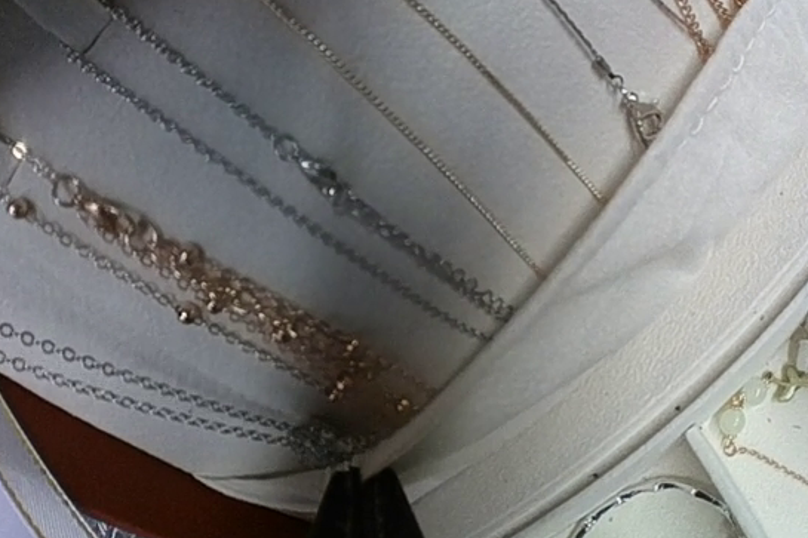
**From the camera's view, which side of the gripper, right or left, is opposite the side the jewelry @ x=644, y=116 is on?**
left

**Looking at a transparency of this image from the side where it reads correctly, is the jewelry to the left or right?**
right

